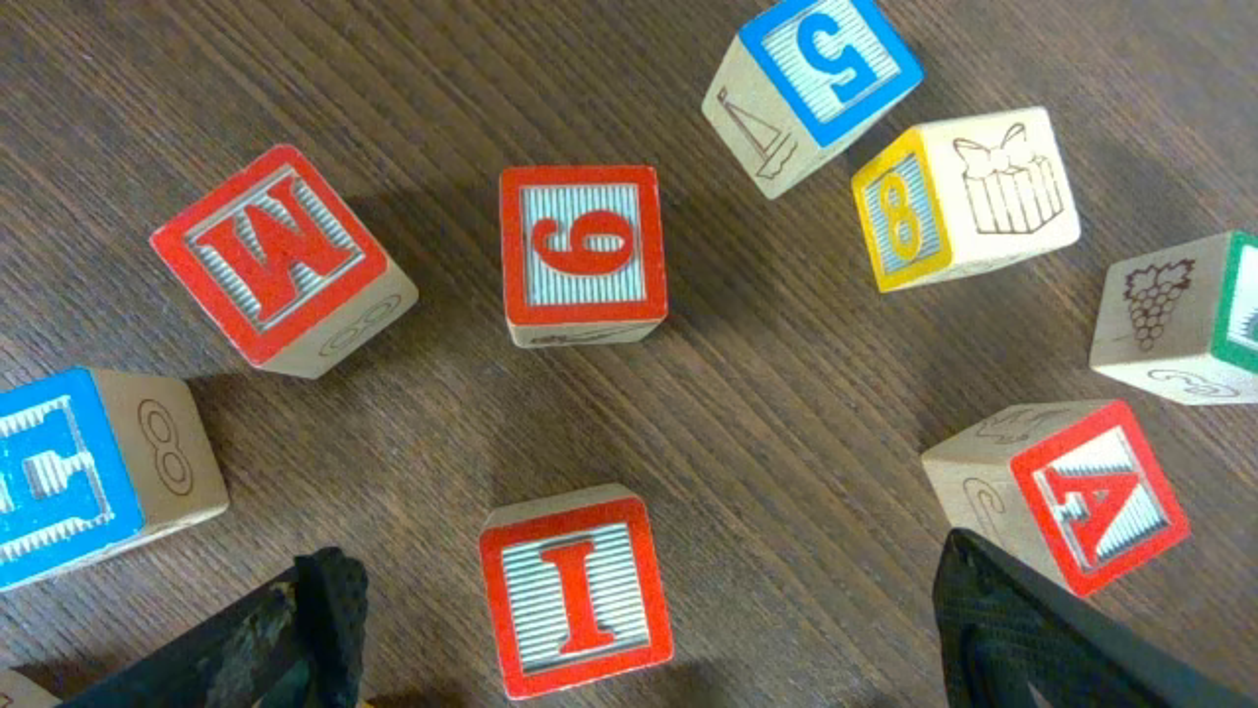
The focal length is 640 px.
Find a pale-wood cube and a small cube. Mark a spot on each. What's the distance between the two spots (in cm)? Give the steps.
Pale-wood cube: at (1046, 478), depth ~ 12.5 cm
Small cube: at (1176, 321), depth ~ 14.2 cm
Difference in the image plane ~ 5.2 cm
Depth difference = 14.2 - 12.5 = 1.7 cm
Total distance = sqrt(difference in the image plane**2 + depth difference**2) = sqrt(5.2**2 + 1.7**2) = 5.5 cm
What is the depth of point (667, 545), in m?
0.14
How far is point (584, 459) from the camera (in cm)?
14.4
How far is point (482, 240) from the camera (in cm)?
14.7
